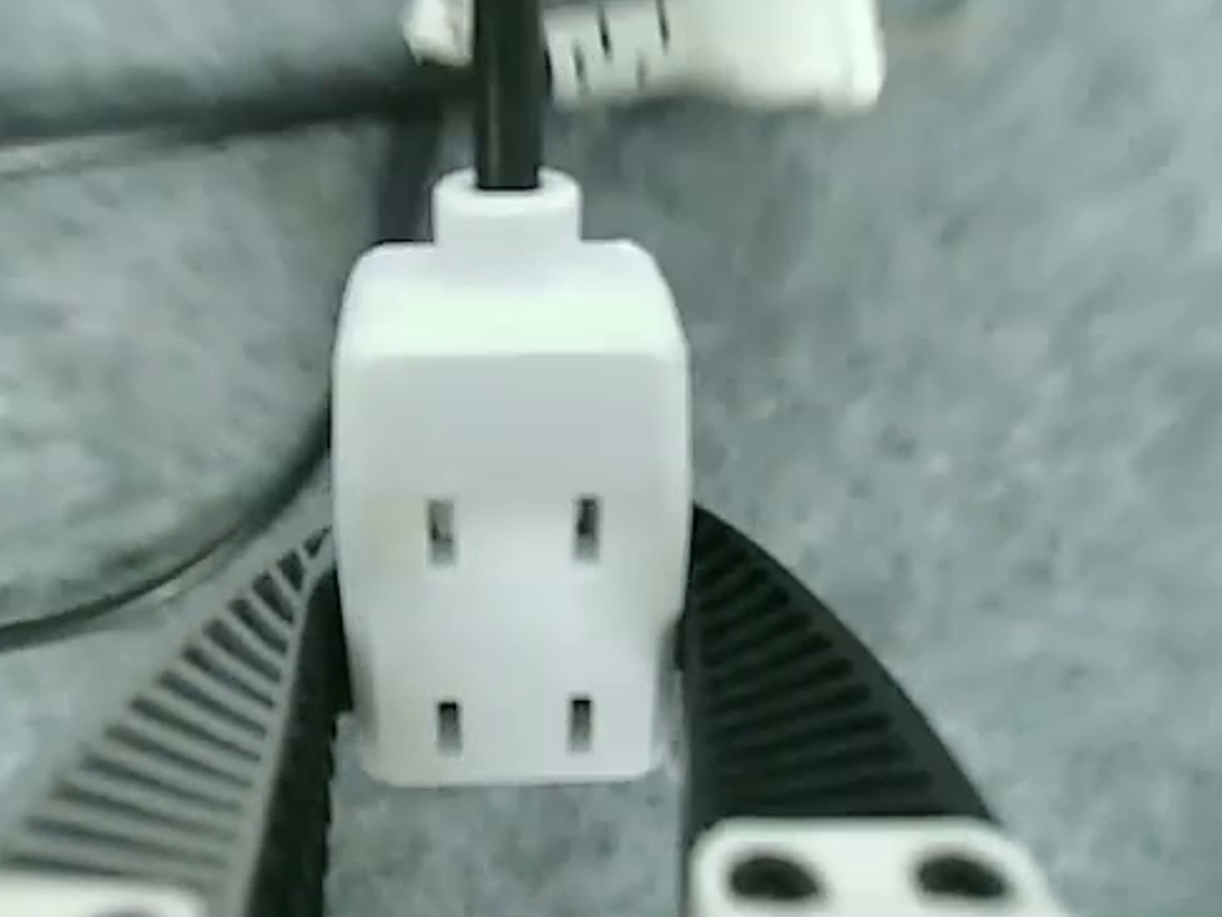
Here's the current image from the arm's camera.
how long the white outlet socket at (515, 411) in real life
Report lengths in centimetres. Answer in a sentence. The longest side of the white outlet socket at (515, 411) is approximately 5.6 centimetres.
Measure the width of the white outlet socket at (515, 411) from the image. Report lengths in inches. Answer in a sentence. The span of the white outlet socket at (515, 411) from edge to edge is 1.2 inches.
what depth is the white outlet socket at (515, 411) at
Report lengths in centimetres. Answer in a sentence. The white outlet socket at (515, 411) appears at a camera distance of 9.6 centimetres.
